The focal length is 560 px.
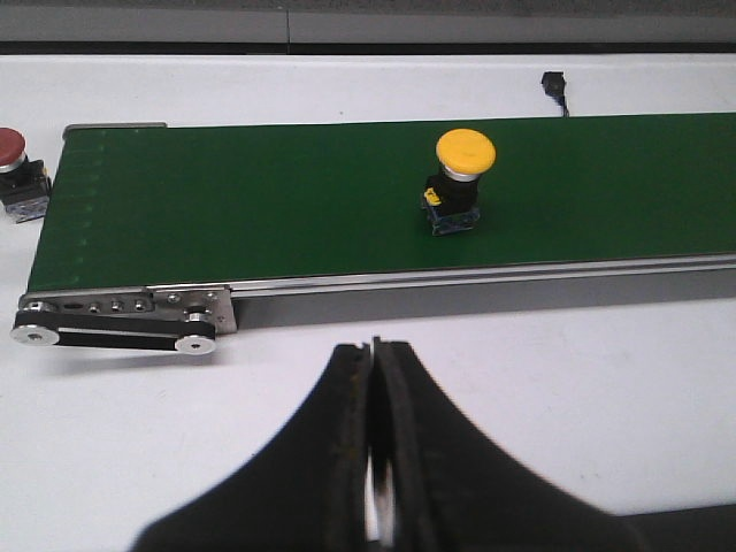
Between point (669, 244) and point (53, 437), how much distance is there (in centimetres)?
45.4

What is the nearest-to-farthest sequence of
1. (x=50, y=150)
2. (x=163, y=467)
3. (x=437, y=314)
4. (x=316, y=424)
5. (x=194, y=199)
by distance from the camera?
(x=316, y=424) → (x=163, y=467) → (x=194, y=199) → (x=437, y=314) → (x=50, y=150)

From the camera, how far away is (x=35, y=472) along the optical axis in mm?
367

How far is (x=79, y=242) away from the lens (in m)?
0.39

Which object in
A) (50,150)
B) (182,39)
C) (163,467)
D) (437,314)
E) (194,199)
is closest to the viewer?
(163,467)

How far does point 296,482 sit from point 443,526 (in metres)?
0.02

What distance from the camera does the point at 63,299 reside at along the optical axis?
362mm

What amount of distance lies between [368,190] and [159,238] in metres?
0.15

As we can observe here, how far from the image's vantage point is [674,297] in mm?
480

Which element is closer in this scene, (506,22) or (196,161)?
(196,161)

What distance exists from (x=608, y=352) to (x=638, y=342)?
2.8 cm

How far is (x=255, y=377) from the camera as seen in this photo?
414mm

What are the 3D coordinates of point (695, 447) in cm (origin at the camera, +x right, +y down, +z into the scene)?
(23.4, 14.2, 40.7)

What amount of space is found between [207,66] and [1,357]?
345 mm

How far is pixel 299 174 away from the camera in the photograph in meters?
0.44

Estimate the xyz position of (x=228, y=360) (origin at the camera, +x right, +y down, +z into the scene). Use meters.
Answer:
(-0.104, 0.082, 0.420)

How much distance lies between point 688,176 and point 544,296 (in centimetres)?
14.9

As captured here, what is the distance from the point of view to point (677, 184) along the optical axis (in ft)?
1.49

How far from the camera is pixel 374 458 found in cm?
11.1

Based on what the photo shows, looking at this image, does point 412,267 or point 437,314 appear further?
point 437,314

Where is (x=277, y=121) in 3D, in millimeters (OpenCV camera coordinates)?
(-91, -129, 562)

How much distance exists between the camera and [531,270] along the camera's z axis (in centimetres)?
40.4

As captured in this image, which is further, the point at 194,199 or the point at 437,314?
the point at 437,314
